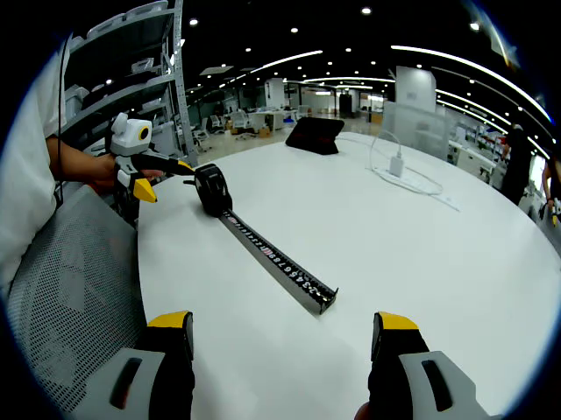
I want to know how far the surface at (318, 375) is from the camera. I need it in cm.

11.5 centimetres

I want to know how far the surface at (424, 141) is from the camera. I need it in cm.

78.5 centimetres

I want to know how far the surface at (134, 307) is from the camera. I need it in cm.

18.6 centimetres

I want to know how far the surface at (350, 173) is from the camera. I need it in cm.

43.0 centimetres

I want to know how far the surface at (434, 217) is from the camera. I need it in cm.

26.9 centimetres

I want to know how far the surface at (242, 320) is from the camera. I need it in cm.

16.4 centimetres

